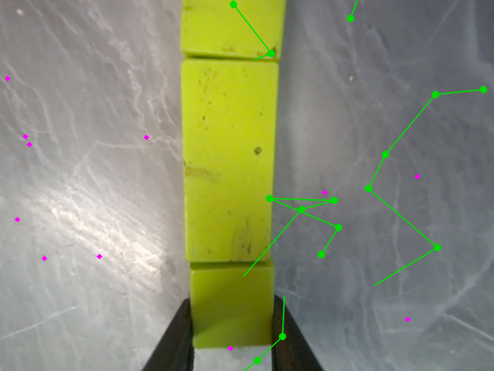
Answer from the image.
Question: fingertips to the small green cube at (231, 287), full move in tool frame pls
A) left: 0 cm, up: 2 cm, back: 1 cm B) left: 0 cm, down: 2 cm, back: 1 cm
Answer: A

